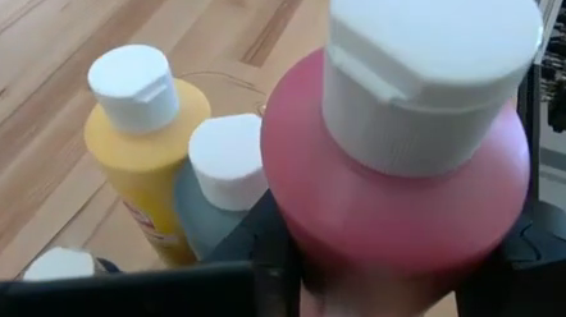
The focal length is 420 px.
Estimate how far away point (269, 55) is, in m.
0.398
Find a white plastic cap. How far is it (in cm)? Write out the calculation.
Location: (223, 143)
Edge pixels: (222, 117), (232, 210)
Size in the image = sqrt((232 - 222)^2 + (210 - 117)^2) = 94 px
Physical size: about 3.1 cm
Distance = focal length * physical size / size in the image = 420 * 3.1 / 94 = 13.9 cm
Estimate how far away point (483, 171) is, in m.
0.074
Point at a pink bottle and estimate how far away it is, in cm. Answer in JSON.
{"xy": [397, 159], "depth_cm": 6.6}
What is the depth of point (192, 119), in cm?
16.7
